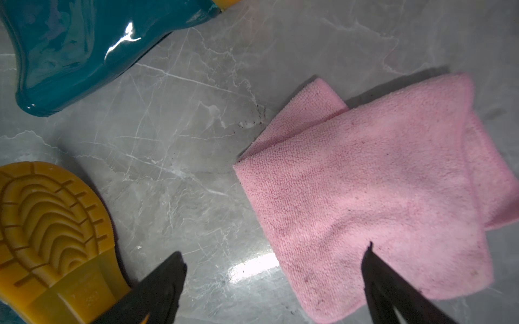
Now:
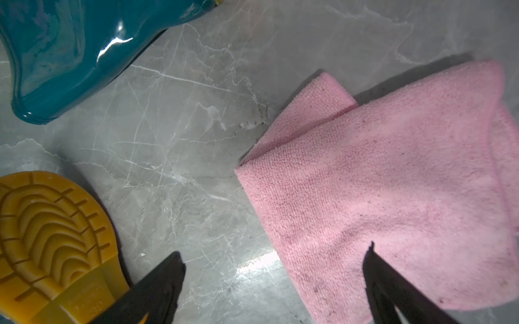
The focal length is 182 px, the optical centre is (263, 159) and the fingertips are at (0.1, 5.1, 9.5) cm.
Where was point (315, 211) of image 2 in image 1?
[308, 206]
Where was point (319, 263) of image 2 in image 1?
[310, 255]
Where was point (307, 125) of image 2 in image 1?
[302, 126]
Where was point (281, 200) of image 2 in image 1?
[276, 194]
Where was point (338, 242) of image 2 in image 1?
[327, 235]
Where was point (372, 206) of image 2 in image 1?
[360, 202]
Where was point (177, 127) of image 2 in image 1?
[179, 123]
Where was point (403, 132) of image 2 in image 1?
[388, 135]
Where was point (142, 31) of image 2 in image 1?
[150, 32]
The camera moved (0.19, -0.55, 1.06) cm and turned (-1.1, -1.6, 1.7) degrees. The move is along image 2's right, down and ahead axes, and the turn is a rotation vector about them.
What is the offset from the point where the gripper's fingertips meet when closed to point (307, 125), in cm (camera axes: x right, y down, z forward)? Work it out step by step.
Match in image 1: (302, 126)
Lens distortion: small
With the camera's turn undone = (302, 126) rotated by (1.1, 1.6, -1.7) degrees = (306, 121)
Parallax in y = 121 − 125 = -4 px, too small to triangulate
Depth ≈ 14.0 cm
Right of the camera ≈ 3.3 cm
Down from the camera ≈ -2.4 cm
Offset = (right, down, depth) − fingertips = (3.3, -2.4, 14.0) − (0.1, 5.1, 9.5) = (3.2, -7.5, 4.5) cm
Between the fingers? no
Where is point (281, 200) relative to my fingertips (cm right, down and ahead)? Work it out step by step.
Match in image 1: (276, 194)
Lens distortion: small
With the camera's turn undone = (276, 194) rotated by (1.1, 1.6, -1.7) degrees = (282, 190)
Parallax in y = 190 − 200 = -10 px
Pixels from centre = 190 − 159 = 31 px
Depth = (focal length × move down − pixels from centre × move ahead) / parallax = (182 × (-0.55) − 31 × 1.06) / (-10) = (-100.1 − 32.86) / (-10) = -132.96 / (-10) = 13.3 cm
Right of the camera ≈ 1.3 cm
Down from the camera ≈ 2.8 cm
Offset = (right, down, depth) − fingertips = (1.3, 2.8, 13.3) − (0.1, 5.1, 9.5) = (1.2, -2.3, 3.8) cm
Between the fingers? no
